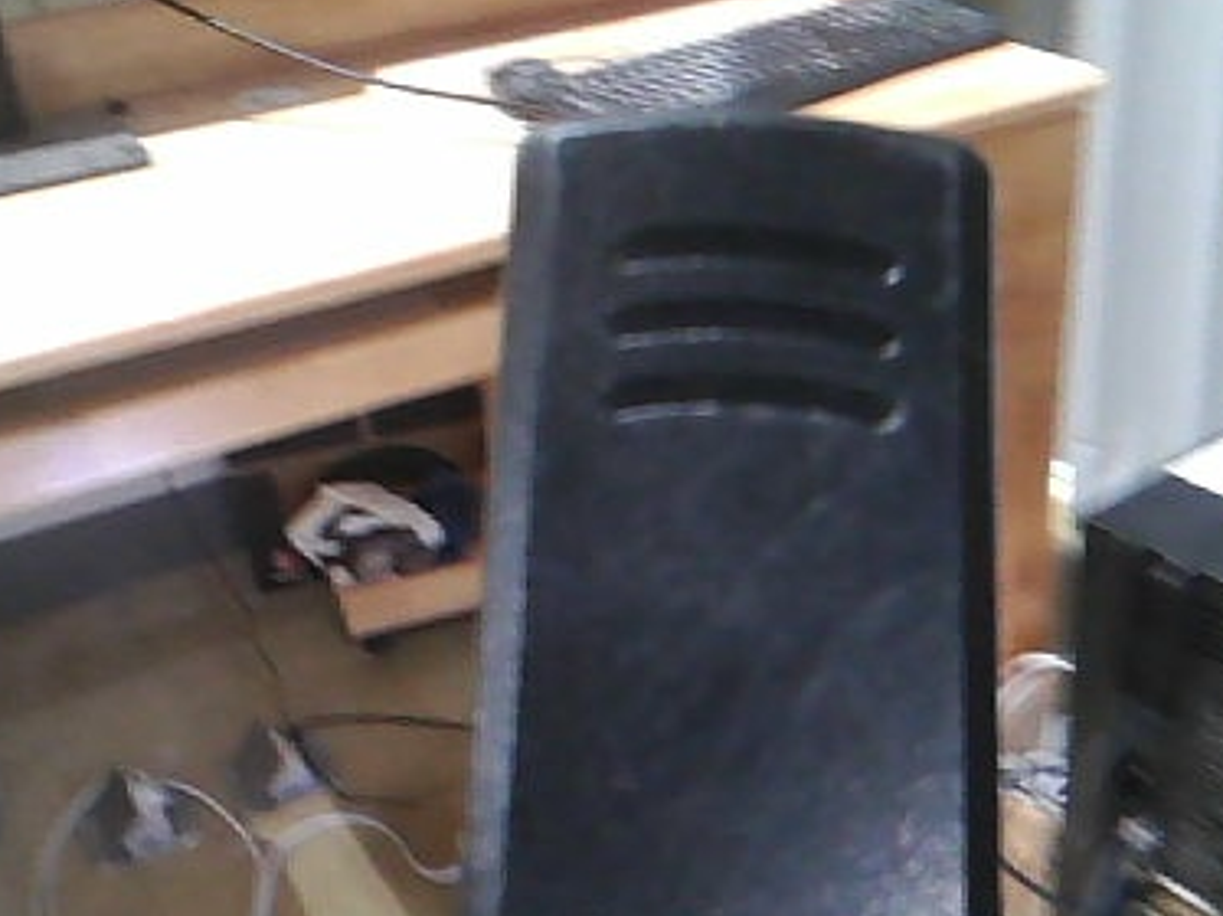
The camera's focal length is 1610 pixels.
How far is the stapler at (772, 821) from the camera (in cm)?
10.0
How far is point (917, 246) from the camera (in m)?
0.117
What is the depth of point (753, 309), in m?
0.115
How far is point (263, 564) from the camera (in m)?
2.186
